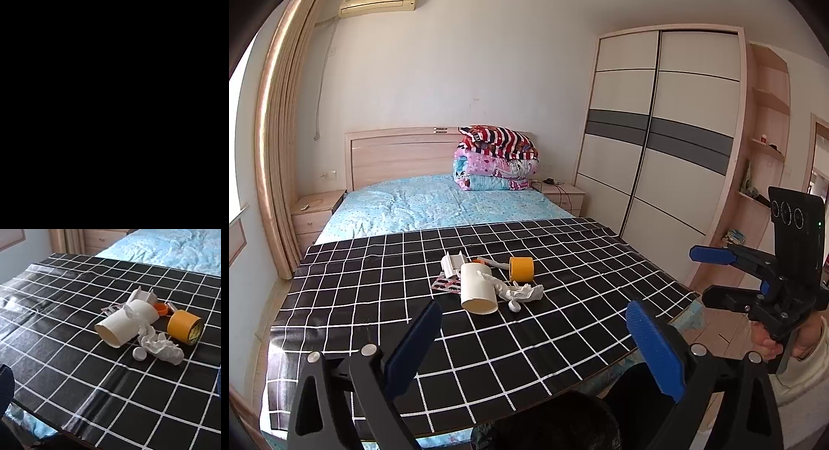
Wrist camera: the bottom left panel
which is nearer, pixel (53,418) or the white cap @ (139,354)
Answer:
pixel (53,418)
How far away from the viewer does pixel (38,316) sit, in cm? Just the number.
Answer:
48.7
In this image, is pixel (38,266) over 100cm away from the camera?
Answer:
no
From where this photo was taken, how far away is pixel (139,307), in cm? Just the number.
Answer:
41.8
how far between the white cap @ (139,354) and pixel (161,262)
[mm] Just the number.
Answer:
965
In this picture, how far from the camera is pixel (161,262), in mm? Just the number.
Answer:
1220
